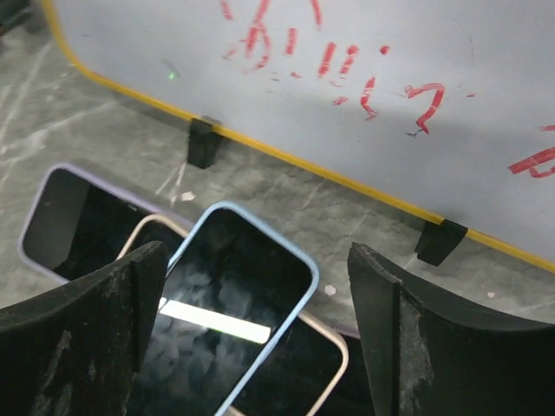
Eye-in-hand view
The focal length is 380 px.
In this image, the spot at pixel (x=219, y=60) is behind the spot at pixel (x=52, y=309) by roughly eleven centimetres.
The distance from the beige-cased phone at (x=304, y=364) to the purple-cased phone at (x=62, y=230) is eighteen centimetres.
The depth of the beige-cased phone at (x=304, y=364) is twenty-two centimetres.
